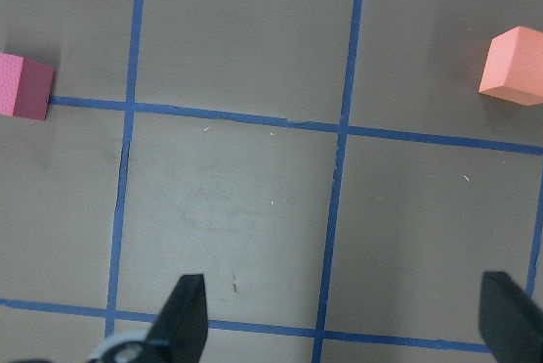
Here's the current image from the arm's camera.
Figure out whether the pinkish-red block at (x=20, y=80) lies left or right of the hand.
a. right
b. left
b. left
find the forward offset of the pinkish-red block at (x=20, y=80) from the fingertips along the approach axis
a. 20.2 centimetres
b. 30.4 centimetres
b. 30.4 centimetres
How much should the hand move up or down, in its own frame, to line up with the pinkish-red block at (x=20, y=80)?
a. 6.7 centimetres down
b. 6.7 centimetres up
b. 6.7 centimetres up
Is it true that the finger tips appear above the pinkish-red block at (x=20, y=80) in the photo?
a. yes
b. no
b. no
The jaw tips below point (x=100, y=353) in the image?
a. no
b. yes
a. no
